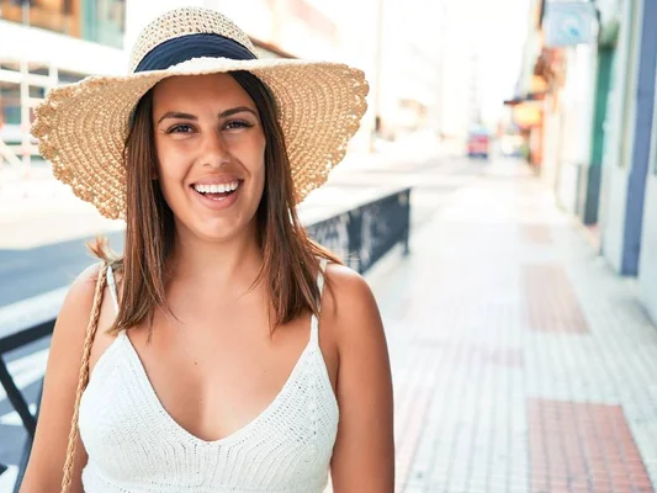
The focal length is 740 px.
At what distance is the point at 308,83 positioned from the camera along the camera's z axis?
1711mm

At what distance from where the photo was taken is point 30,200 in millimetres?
17280

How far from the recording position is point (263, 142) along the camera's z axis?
5.30ft

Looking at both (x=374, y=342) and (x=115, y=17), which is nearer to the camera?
(x=374, y=342)

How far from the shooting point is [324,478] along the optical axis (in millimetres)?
1638

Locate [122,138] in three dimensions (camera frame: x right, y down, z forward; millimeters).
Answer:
(-496, -260, 1776)

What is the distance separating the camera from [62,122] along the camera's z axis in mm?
1697

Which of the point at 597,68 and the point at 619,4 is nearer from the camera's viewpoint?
the point at 619,4

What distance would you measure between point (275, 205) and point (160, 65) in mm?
404

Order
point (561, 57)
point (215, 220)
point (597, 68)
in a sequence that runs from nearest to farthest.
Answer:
1. point (215, 220)
2. point (597, 68)
3. point (561, 57)

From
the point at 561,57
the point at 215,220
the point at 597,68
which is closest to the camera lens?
the point at 215,220

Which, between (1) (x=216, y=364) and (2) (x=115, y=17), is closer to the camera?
(1) (x=216, y=364)

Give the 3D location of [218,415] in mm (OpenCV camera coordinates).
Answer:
(-228, 352, 1532)

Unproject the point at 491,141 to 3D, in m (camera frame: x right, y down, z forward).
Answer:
(14.20, -9.20, 64.70)

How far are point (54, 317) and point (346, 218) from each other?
5.26 m

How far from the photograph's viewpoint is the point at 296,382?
1536 mm

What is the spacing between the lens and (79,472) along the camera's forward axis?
171cm

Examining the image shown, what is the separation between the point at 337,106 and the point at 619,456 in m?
3.10

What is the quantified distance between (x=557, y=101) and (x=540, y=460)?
74.2 feet

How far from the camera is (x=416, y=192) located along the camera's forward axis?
24.7m

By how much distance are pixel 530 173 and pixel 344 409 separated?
39837mm

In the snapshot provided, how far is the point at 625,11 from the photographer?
9.82 metres

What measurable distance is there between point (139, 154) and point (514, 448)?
321cm
